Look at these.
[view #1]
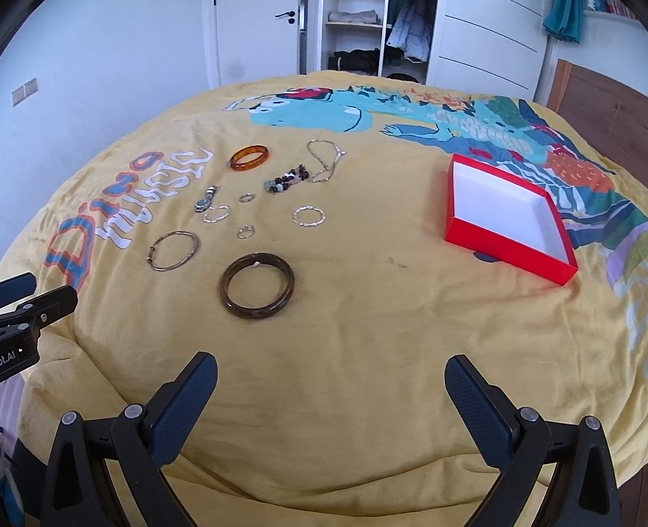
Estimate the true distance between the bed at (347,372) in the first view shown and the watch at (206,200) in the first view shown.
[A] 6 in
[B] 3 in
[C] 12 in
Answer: C
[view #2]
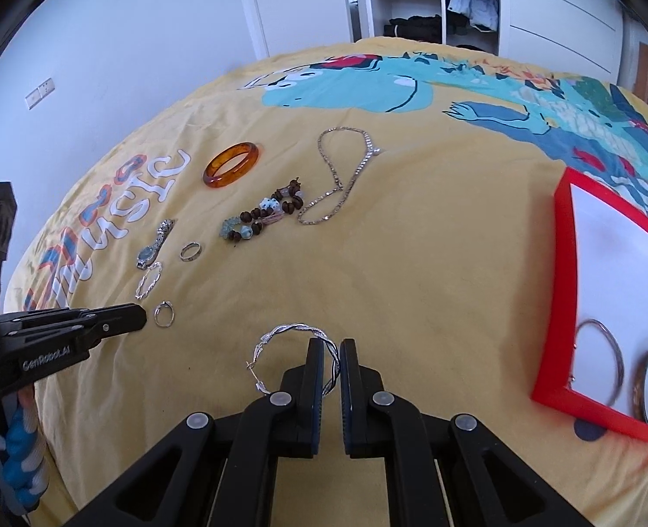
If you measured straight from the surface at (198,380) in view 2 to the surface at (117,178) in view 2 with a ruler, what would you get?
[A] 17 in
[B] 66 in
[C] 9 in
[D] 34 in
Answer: A
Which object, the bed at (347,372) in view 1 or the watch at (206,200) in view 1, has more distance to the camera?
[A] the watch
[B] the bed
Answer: A
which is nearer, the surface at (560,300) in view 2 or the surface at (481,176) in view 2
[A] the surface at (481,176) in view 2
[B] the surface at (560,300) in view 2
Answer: B
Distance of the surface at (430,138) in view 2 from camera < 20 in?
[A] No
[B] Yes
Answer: B
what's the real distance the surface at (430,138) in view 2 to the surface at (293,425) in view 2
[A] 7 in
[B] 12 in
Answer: B
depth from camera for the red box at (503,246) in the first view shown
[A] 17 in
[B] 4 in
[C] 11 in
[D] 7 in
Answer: C
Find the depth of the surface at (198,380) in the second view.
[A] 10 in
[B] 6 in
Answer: B
